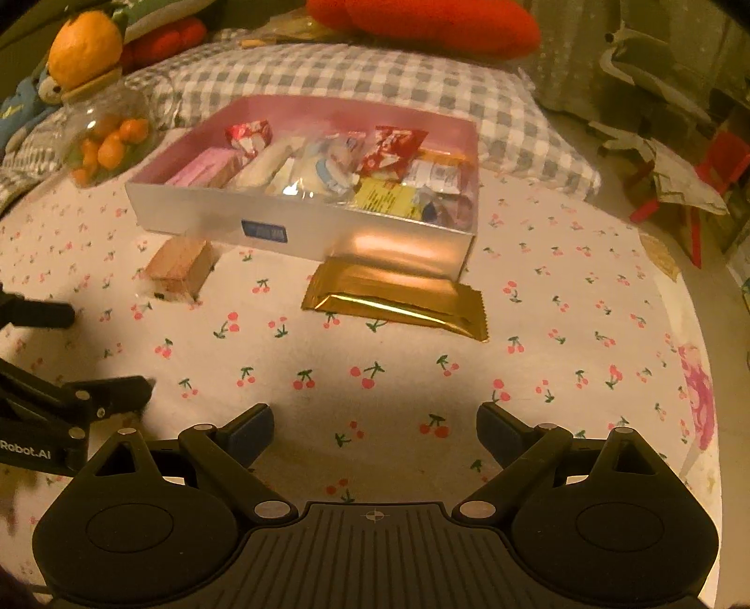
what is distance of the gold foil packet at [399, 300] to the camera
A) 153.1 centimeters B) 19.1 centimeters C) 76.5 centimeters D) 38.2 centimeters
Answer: B
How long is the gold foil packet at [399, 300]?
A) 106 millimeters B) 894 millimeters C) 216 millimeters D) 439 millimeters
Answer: A
